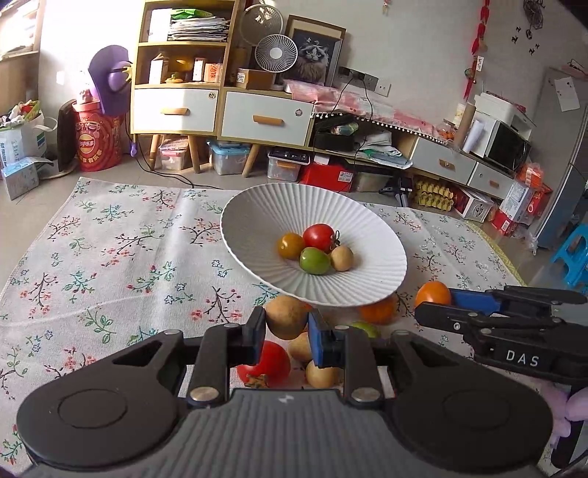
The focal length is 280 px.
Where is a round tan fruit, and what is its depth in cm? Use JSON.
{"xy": [284, 312], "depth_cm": 14.1}
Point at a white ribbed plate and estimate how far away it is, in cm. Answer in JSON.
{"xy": [262, 213], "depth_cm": 32.6}
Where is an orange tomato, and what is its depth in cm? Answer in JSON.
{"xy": [433, 291], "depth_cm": 18.2}
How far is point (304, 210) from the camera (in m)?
0.356
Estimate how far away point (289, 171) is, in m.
1.222
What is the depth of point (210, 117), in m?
0.984
